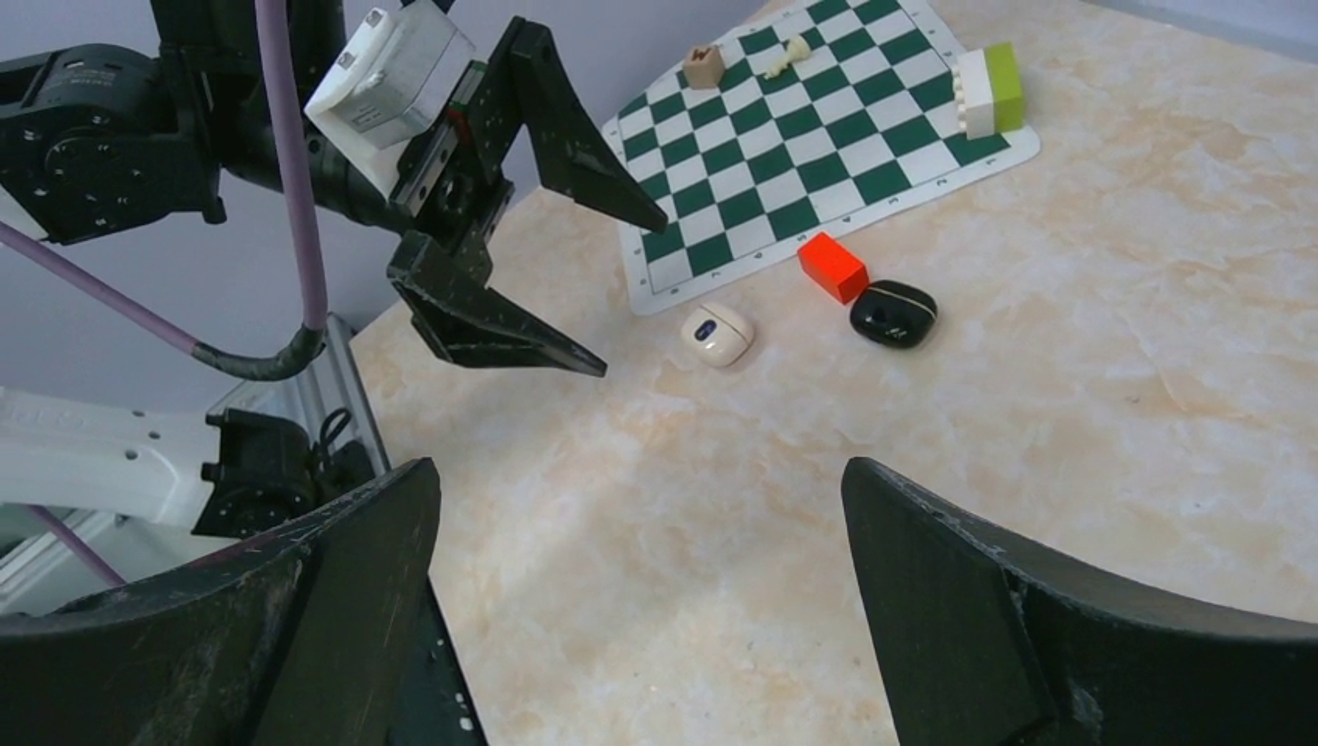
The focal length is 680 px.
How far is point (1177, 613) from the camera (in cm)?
6.7
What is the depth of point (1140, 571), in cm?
33.8
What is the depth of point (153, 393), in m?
0.714
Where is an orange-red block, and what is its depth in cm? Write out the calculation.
Position in the image: (830, 263)
Opposite edges: (806, 244), (861, 291)
Size in the image = √((861 − 806)² + (291 − 244)²) = 72 px
True size ≈ 5.4 cm
Depth = focal length × true size / size in the image = 680 × 5.4 / 72 = 51.0 cm
